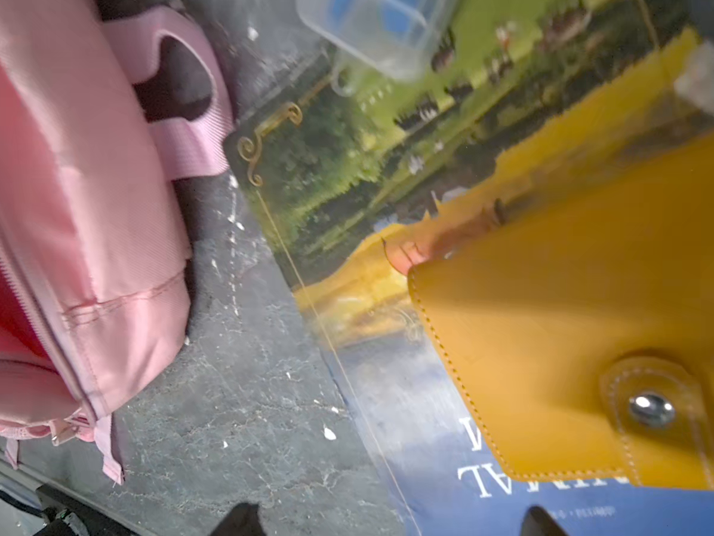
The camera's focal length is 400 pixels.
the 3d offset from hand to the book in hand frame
left by 0.2 cm, then up by 6.0 cm, then forward by 7.9 cm
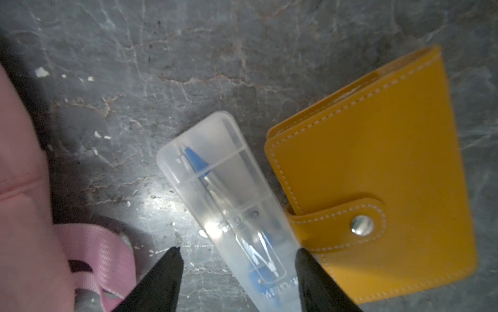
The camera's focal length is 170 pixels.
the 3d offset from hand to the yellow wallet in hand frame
right by 5.7 cm, then up by 5.2 cm, then forward by 0.6 cm
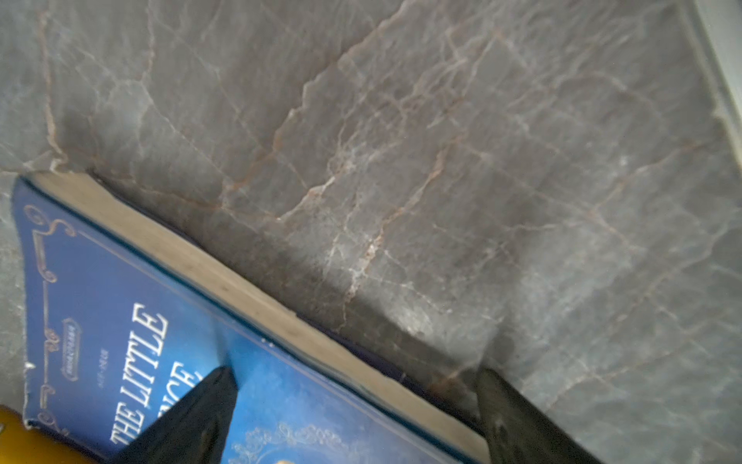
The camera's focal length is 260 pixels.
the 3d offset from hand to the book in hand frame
left by 7.4 cm, then up by 2.2 cm, then forward by 0.9 cm
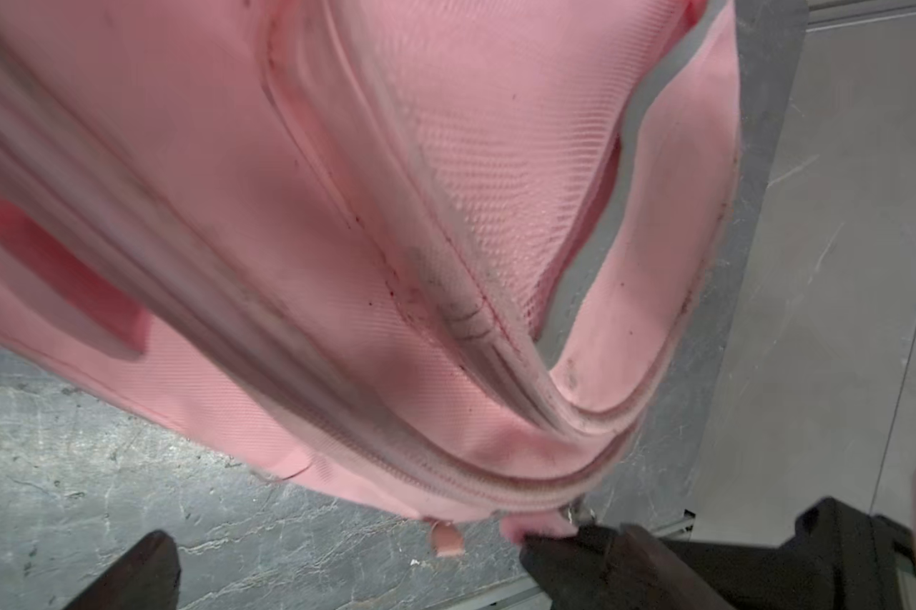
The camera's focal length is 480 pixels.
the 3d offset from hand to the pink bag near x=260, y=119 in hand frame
left by 2.1 cm, then up by 7.5 cm, then forward by 2.2 cm
